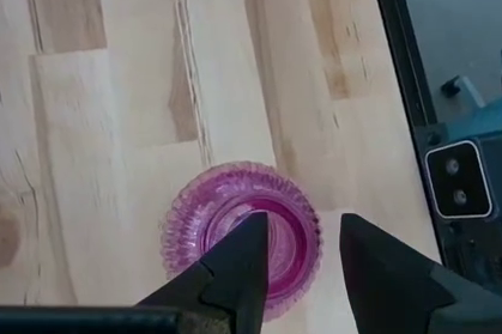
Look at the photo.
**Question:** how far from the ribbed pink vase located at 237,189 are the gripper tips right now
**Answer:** About 0.042 meters.

